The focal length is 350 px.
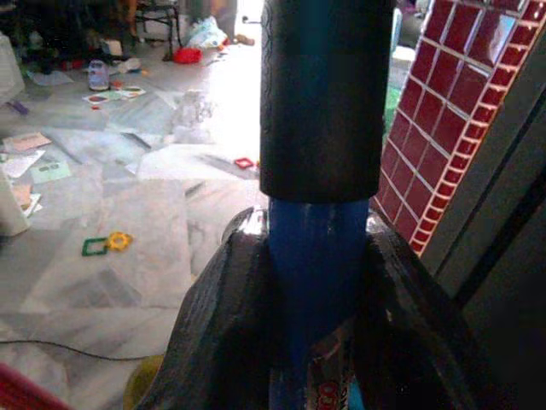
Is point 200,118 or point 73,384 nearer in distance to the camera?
point 73,384

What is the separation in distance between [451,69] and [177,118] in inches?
60.94

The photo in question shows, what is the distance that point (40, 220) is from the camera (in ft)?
3.613

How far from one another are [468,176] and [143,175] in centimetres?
119.7

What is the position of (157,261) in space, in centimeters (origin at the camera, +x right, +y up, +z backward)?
(-33.6, -17.6, -101.4)

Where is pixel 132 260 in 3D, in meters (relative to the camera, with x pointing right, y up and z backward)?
(-0.408, -0.171, -1.012)

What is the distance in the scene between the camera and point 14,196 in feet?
3.330

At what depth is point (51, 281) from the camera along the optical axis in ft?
3.058

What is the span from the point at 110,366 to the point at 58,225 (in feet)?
1.734

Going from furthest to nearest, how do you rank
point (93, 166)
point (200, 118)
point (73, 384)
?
point (200, 118) → point (93, 166) → point (73, 384)

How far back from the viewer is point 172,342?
6.0 cm

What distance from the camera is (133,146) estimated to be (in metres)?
1.502

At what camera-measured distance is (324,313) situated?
0.071 metres

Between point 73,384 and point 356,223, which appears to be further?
point 73,384

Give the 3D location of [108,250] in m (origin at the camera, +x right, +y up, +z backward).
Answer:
(-0.486, -0.146, -1.030)

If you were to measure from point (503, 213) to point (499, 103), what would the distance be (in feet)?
0.472

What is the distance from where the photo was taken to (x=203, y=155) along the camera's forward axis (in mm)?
1488

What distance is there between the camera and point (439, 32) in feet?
1.296

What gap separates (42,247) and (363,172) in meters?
1.189

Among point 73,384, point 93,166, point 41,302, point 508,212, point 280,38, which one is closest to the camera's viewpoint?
point 280,38

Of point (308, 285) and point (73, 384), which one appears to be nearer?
point (308, 285)

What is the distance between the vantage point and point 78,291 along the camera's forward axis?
917 mm

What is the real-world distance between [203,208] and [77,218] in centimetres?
40.3
